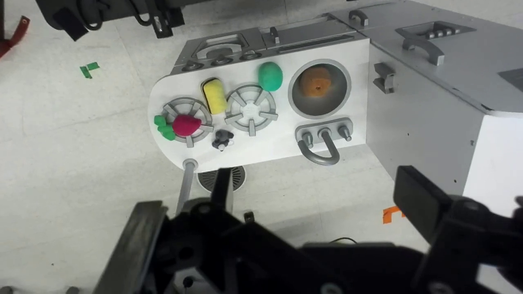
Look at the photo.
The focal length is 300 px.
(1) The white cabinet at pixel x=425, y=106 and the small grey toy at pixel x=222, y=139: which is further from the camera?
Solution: The small grey toy.
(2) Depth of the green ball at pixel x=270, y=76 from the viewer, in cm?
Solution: ~71.7 cm.
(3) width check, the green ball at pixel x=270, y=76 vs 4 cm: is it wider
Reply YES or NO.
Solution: YES.
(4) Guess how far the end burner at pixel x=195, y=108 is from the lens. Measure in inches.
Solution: ~30.5 in.
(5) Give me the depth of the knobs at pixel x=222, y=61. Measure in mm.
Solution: ~760 mm.
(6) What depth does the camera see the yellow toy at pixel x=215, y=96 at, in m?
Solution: ~0.713 m.
